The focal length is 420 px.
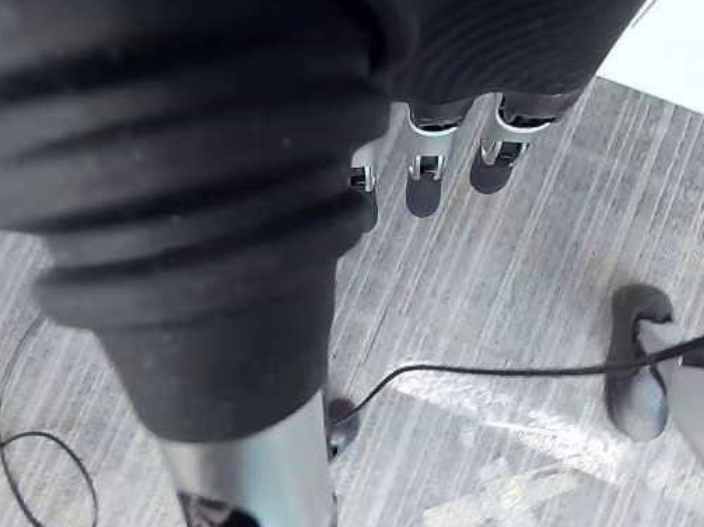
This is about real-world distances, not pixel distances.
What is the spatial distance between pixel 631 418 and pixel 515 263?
267 millimetres

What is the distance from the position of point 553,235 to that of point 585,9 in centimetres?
60.5

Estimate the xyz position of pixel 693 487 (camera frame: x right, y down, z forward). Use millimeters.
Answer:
(482, 317, 628)

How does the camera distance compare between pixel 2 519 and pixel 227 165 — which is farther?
pixel 2 519

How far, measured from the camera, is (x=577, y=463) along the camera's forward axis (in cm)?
62.0

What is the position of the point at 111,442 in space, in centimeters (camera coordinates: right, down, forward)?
(-35.3, 26.4, 58.9)

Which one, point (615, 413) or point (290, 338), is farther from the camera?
point (615, 413)

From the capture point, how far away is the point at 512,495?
24.21 inches

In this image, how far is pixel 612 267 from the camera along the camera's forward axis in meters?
0.625

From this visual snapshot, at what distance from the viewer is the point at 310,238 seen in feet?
0.188

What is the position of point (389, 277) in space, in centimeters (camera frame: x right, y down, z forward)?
(5.3, 2.1, 60.7)

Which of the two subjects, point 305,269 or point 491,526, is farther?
point 491,526

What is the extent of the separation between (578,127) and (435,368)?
0.395 meters

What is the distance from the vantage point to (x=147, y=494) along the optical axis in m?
0.591

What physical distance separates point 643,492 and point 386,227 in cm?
52.0

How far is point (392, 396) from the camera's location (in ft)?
1.990

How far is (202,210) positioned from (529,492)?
2.326 ft

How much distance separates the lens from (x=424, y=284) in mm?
610

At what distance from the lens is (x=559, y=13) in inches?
2.67

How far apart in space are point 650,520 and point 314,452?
0.771 meters

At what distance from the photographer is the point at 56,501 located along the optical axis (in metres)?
0.585
